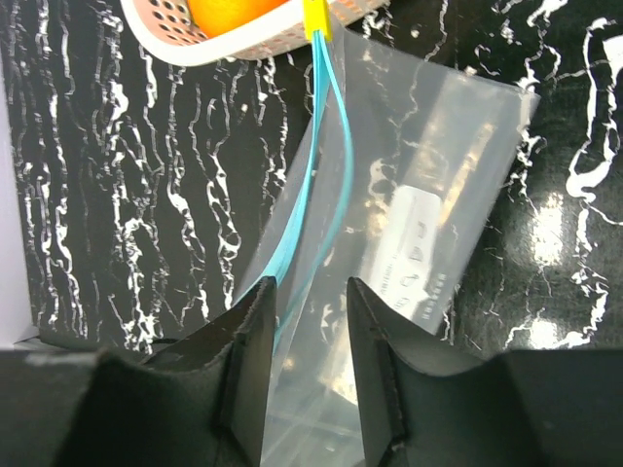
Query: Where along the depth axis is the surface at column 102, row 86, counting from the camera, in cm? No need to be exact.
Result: 43 centimetres
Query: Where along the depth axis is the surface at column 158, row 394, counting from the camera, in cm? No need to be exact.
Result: 5 centimetres
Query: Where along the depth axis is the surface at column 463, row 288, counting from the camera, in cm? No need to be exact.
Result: 27 centimetres
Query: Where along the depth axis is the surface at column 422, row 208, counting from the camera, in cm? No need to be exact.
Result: 28 centimetres
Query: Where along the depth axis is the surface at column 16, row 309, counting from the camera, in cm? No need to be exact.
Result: 57 centimetres
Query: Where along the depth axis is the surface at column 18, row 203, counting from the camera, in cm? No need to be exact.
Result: 54 centimetres
